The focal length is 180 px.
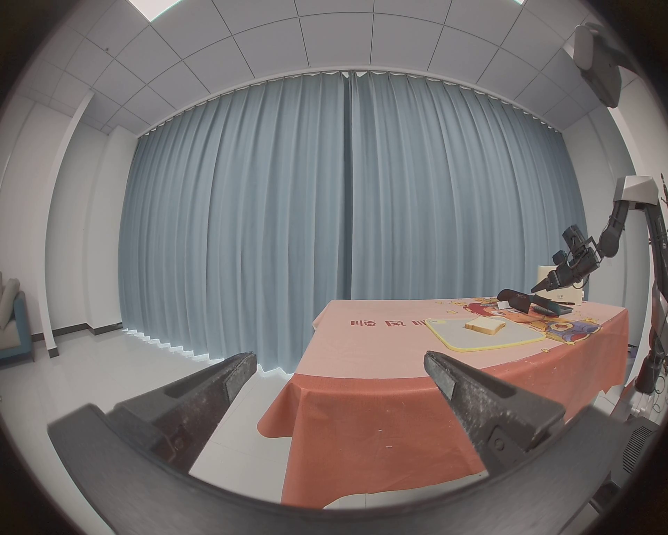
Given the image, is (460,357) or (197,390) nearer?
(197,390)

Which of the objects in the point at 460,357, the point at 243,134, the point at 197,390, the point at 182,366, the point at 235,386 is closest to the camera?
the point at 197,390

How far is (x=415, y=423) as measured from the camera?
0.174 metres

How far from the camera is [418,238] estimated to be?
1250 millimetres

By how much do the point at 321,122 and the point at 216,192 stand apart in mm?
1092

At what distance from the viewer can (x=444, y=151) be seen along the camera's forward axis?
3.977 feet

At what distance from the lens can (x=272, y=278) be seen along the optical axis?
1365 millimetres

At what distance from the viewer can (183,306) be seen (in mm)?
1408

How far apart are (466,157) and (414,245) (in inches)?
37.62

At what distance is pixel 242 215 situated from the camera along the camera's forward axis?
1.329 m

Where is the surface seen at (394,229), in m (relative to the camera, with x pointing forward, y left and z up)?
(1.305, -0.456, 0.281)

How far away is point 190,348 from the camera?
1.420 metres

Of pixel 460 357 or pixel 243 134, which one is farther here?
pixel 243 134

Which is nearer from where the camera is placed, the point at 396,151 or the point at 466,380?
the point at 466,380

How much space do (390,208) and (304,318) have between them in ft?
3.431

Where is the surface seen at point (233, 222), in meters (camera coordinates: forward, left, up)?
(1.362, 0.835, 0.366)

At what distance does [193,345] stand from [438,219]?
2419 millimetres

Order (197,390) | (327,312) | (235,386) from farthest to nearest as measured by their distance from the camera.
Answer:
(327,312), (235,386), (197,390)

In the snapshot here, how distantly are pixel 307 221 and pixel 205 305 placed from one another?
45.47 inches

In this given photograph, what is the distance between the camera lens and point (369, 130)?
49.91 inches

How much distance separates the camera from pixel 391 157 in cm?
127.8

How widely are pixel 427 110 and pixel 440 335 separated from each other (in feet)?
6.310

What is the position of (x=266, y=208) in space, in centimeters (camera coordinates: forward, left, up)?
(131.5, 52.0, 44.9)
